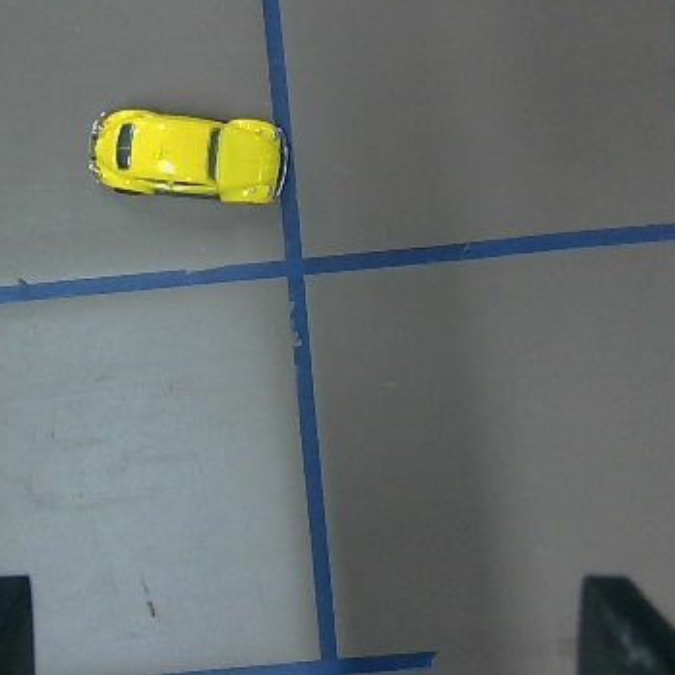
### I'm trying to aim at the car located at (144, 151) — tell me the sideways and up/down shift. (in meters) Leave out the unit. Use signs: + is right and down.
[-0.060, -0.090]

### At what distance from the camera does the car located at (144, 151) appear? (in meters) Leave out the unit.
0.496

